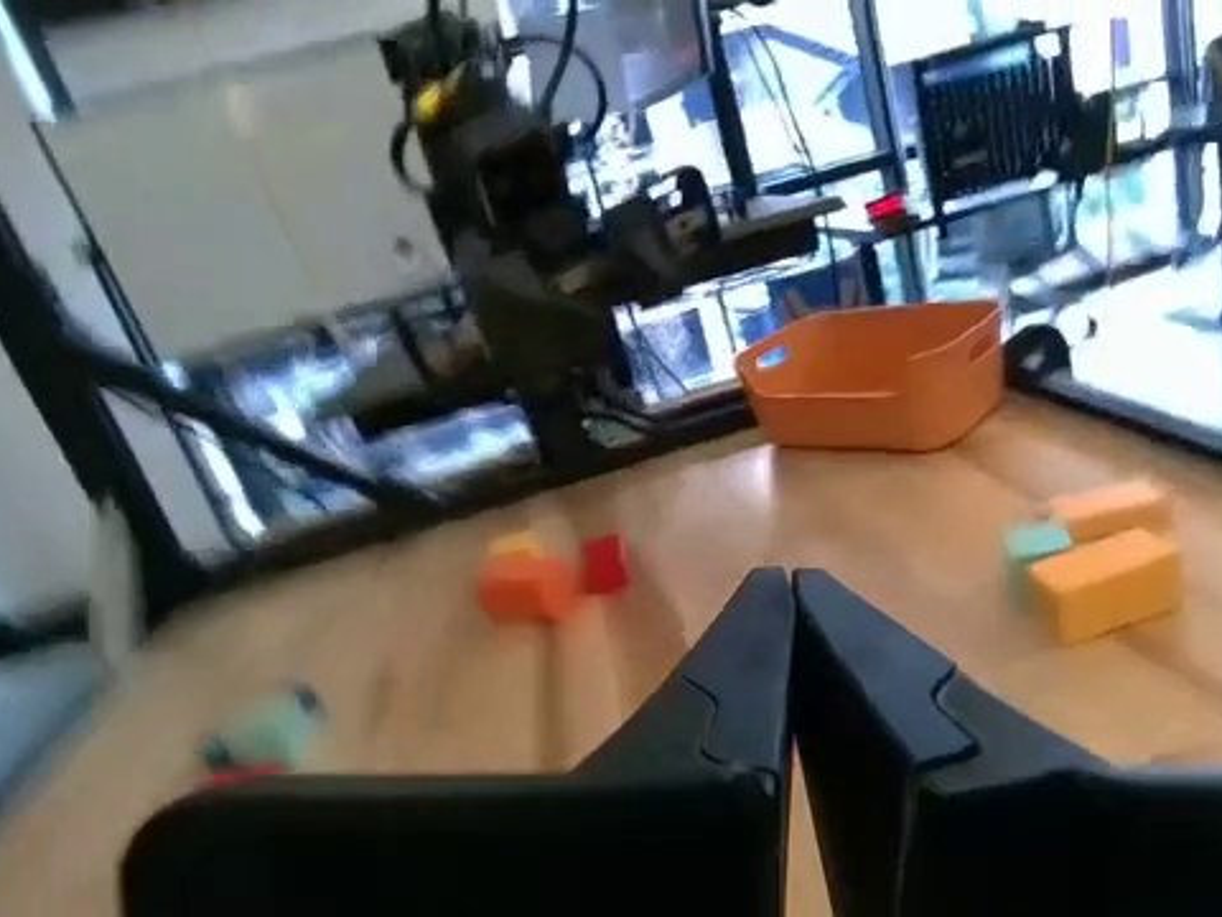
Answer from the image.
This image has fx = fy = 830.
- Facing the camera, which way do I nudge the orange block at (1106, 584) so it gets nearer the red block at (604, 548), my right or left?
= right
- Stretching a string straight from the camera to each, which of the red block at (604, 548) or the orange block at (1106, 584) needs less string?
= the orange block
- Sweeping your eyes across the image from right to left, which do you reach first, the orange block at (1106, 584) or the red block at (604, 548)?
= the orange block
